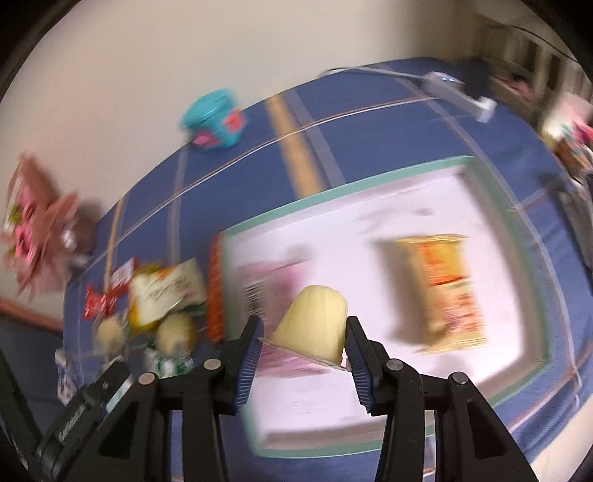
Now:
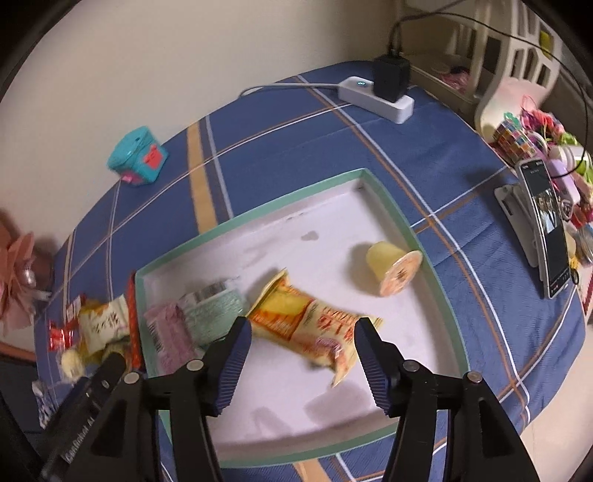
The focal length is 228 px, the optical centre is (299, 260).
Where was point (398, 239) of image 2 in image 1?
[497, 225]
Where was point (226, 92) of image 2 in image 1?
[310, 69]
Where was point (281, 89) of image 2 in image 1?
[366, 74]
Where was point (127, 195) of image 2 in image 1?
[196, 159]
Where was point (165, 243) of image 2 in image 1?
[256, 205]
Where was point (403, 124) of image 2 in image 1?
[486, 122]
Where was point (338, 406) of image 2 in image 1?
hidden
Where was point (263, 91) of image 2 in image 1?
[349, 72]
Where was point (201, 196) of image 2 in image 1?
[299, 161]
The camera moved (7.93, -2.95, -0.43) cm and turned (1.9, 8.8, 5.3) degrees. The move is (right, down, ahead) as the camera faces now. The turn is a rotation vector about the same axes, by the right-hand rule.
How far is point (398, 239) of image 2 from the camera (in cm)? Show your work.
In image 1: (497, 225)
Lens distortion: too large to triangulate
Estimated depth: about 20.5 cm
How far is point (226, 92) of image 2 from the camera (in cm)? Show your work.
In image 1: (310, 69)
Lens distortion: too large to triangulate
Estimated depth: about 34.4 cm
